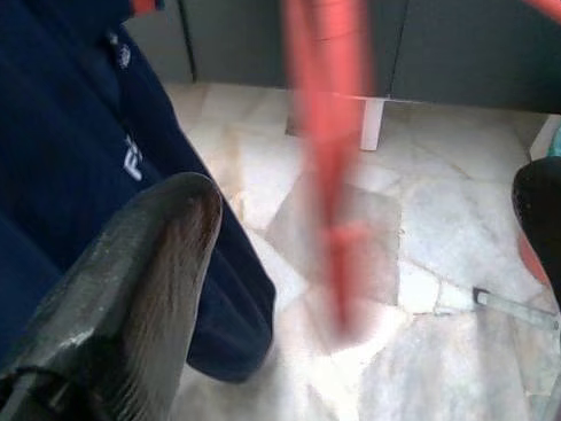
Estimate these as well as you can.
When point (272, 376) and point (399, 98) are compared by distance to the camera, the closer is point (272, 376).
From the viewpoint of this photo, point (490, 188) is 94 centimetres away.
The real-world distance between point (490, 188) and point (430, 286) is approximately 27 centimetres.
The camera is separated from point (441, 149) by 101 centimetres.
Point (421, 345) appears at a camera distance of 77 centimetres.
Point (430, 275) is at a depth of 84 centimetres.
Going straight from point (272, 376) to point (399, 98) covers 54 centimetres.
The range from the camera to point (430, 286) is 83 centimetres.
